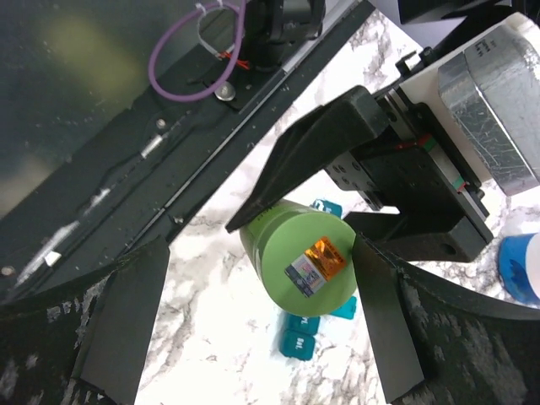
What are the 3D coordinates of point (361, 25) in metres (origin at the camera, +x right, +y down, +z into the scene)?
(0.157, -0.314, 0.578)

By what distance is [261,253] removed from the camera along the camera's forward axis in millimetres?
150

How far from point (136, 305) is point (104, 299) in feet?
0.076

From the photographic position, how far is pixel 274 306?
1.373 ft

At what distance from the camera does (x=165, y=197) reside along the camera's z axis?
42.0cm

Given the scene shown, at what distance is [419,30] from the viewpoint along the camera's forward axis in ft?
1.971

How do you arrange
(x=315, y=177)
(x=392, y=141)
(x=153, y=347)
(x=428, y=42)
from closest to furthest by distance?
(x=392, y=141)
(x=153, y=347)
(x=315, y=177)
(x=428, y=42)

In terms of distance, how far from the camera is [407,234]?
16.8cm

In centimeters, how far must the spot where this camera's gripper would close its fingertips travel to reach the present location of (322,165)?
5.4

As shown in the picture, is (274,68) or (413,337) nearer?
(413,337)

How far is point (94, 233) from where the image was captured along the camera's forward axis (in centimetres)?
38.7

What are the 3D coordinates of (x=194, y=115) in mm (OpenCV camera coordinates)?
(-106, -122, 453)

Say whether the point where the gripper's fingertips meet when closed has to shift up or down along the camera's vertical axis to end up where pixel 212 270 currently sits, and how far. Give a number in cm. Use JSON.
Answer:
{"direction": "down", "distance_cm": 6.2}

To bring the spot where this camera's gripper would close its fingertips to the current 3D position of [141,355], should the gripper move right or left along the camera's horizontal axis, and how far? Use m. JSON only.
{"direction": "left", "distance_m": 0.041}

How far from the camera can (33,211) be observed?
1.225 ft

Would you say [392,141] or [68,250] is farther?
[68,250]

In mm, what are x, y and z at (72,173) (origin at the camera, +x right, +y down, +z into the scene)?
(-239, -37, 394)

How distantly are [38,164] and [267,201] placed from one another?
1.116 feet

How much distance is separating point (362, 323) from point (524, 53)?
1.353ft

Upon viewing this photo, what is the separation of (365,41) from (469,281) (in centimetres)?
42.9

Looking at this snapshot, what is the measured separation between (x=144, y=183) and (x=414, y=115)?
35.0 cm

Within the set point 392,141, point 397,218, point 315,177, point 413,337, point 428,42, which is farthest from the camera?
point 428,42

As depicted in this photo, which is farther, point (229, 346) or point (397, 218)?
point (229, 346)

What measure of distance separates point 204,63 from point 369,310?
44.7 cm

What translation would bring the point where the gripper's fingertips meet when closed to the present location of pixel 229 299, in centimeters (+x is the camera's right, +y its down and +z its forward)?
(-4.6, 9.7, 25.8)

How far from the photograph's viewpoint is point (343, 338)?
43.1 centimetres

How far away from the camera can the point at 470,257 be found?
0.496ft
